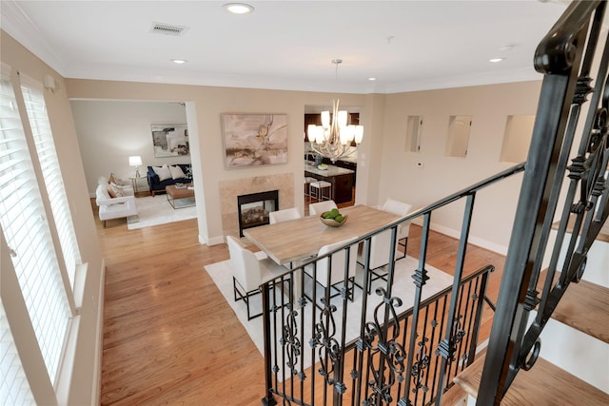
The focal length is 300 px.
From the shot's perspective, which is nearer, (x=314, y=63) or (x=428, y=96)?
(x=314, y=63)

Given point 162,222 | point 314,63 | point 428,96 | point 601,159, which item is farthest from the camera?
point 162,222

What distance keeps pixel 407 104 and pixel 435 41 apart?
10.7ft

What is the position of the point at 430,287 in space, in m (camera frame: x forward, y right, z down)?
(3.89, 1.66, 1.12)

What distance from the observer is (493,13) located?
198 cm

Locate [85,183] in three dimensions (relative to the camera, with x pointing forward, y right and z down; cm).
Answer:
(409, -304, -26)

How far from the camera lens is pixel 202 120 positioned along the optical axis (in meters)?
4.60

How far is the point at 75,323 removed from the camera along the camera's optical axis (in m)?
2.07

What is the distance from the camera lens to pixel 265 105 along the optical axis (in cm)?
507

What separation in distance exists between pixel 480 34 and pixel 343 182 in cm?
507

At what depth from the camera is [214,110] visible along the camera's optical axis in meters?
4.67

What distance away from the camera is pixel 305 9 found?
73.7 inches

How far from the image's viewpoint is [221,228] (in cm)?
518

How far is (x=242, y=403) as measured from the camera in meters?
2.34

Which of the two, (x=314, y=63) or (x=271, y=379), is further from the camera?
(x=314, y=63)

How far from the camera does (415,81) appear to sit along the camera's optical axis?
5387mm

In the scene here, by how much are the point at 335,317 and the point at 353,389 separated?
1.95m

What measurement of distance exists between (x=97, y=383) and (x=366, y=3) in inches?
135

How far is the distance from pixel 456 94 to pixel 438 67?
129cm

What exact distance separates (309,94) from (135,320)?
4.42 meters

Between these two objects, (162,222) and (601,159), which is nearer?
(601,159)

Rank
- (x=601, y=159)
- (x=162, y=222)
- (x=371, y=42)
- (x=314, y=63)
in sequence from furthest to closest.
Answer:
1. (x=162, y=222)
2. (x=314, y=63)
3. (x=371, y=42)
4. (x=601, y=159)

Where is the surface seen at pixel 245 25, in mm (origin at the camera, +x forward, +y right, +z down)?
(2162, -429, -1303)
